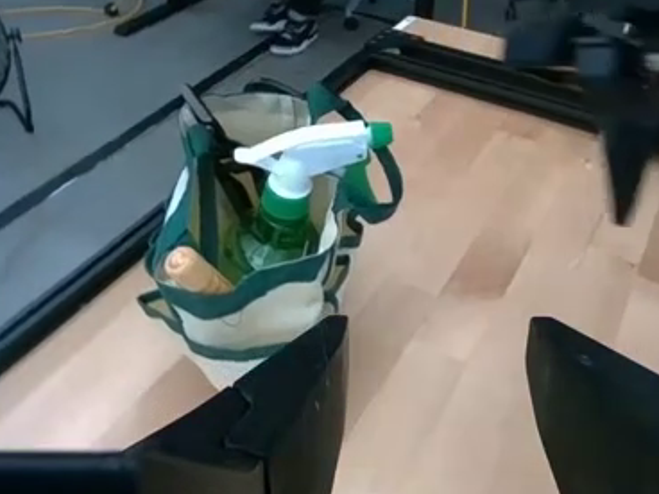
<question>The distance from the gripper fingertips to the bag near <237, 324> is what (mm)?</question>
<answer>about 226mm</answer>
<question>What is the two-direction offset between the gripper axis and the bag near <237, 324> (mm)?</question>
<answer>left 90mm; down 96mm</answer>
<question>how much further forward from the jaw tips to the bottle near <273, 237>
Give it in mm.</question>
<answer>about 255mm</answer>
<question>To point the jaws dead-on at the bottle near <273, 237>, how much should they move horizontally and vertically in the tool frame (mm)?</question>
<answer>left 82mm; down 70mm</answer>
